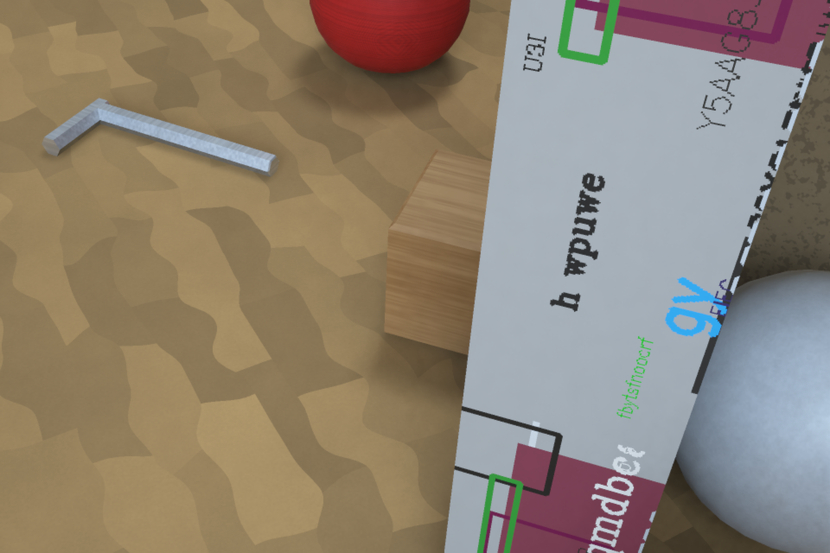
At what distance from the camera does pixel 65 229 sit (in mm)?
320

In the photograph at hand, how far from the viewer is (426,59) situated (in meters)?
0.390

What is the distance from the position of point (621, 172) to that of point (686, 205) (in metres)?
0.010

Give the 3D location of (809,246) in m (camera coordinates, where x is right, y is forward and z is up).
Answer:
(0.101, 0.249, 0.008)

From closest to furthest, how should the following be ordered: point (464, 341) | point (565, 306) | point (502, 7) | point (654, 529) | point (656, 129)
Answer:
1. point (656, 129)
2. point (565, 306)
3. point (654, 529)
4. point (464, 341)
5. point (502, 7)

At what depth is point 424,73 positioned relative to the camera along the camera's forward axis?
41.0 centimetres

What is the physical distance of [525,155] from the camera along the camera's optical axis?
138 millimetres

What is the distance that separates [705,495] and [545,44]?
5.32 inches

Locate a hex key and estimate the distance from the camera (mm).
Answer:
[157,134], 357 mm

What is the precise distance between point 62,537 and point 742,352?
163 millimetres

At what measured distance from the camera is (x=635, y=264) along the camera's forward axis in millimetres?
144

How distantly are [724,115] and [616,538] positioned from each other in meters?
0.093

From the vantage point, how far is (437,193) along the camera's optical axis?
27.4 cm

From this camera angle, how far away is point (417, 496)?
0.808ft

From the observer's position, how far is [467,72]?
0.413 meters

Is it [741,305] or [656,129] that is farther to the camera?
[741,305]

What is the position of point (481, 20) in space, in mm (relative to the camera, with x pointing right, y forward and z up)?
(31, 450, 119)
